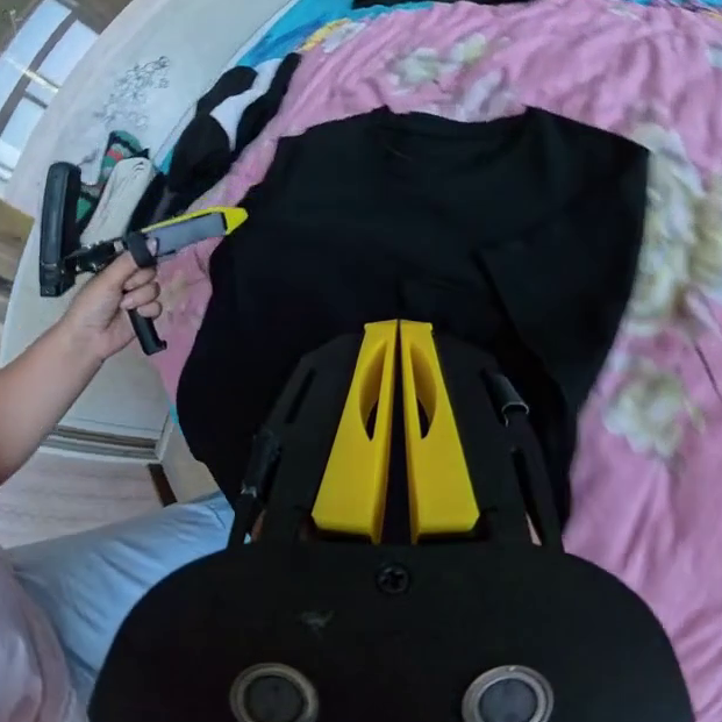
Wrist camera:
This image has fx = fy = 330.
From this vantage point, how far off is the point at (612, 445)? Tell me briefly.
The camera sees the point at (612, 445) at a depth of 165 mm.
Length of the straight line joining the point at (147, 472) and the point at (444, 304)? Tell me briefly.
The Euclidean distance from the point at (147, 472) to the point at (444, 304) measures 2206 mm.
For this image, determine the depth of the point at (488, 234). Tell me briefly.
Looking through the camera, the point at (488, 234) is about 243 mm away.
